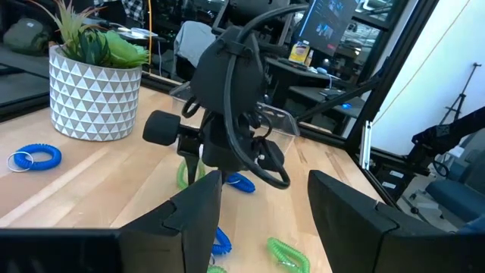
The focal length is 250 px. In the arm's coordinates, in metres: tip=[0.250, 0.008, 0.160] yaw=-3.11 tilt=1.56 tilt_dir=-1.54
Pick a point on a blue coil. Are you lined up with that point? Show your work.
Blue coil: pixel (24, 163)
Spot straight below the gripper: below the picture
Offset right in the picture ≈ -0.249 m
Offset up in the picture ≈ 0.177 m
Picture right, in the arm's axes = (cos(yaw), sin(yaw)) = (cos(-3.11), sin(-3.11)) = (-1.000, -0.032)
Picture up, in the arm's axes = (-sin(yaw), cos(yaw)) = (0.032, -1.000)
Move = offset right · picture right + offset up · picture up = -0.249 · (-1.000, -0.032) + 0.177 · (0.032, -1.000) = (0.255, -0.169) m
New position = tip + move = (0.250, 0.008) + (0.255, -0.169) = (0.505, -0.161) m
Distance to move = √(0.255² + (-0.169)²) = 0.306 m
Lined up (within 0.02 m)? 0.306 ≥ 0.02, so no
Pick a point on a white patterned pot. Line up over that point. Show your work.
White patterned pot: pixel (93, 90)
Spot straight below the gripper: below the picture
Offset right in the picture ≈ -0.225 m
Offset up in the picture ≈ 0.270 m
Picture right, in the arm's axes = (cos(yaw), sin(yaw)) = (cos(-3.11), sin(-3.11)) = (-1.000, -0.032)
Picture up, in the arm's axes = (-sin(yaw), cos(yaw)) = (0.032, -1.000)
Move = offset right · picture right + offset up · picture up = -0.225 · (-1.000, -0.032) + 0.270 · (0.032, -1.000) = (0.234, -0.263) m
New position = tip + move = (0.250, 0.008) + (0.234, -0.263) = (0.484, -0.255) m
Distance to move = √(0.234² + (-0.263)²) = 0.352 m
Lined up before the move (within 0.02 m)? 0.352 ≥ 0.02, so no
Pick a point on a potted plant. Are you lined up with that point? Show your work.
Potted plant: pixel (96, 61)
Spot straight below the gripper: below the picture
Offset right in the picture ≈ -0.231 m
Offset up in the picture ≈ 0.280 m
Picture right, in the arm's axes = (cos(yaw), sin(yaw)) = (cos(-3.11), sin(-3.11)) = (-1.000, -0.032)
Picture up, in the arm's axes = (-sin(yaw), cos(yaw)) = (0.032, -1.000)
Move = offset right · picture right + offset up · picture up = -0.231 · (-1.000, -0.032) + 0.280 · (0.032, -1.000) = (0.240, -0.273) m
New position = tip + move = (0.250, 0.008) + (0.240, -0.273) = (0.490, -0.265) m
Distance to move = √(0.240² + (-0.273)²) = 0.363 m
Lined up (within 0.02 m)? 0.363 ≥ 0.02, so no
